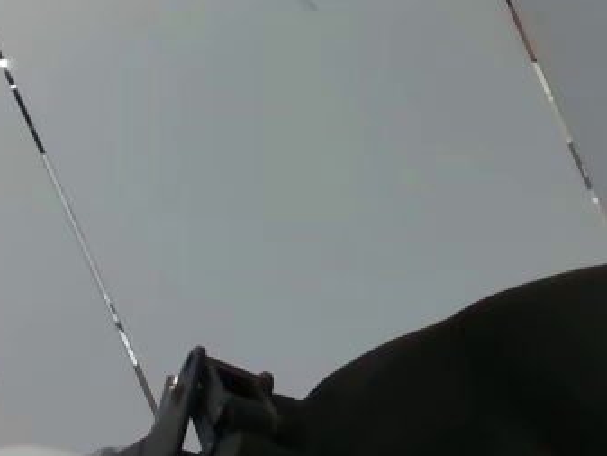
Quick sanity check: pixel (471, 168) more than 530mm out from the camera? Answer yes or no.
yes
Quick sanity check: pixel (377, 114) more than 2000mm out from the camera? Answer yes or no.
no
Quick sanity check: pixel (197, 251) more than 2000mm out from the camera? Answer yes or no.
no
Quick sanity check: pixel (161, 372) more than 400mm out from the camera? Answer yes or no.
yes
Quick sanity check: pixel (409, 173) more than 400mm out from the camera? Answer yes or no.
yes
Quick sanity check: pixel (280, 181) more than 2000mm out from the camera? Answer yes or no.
no
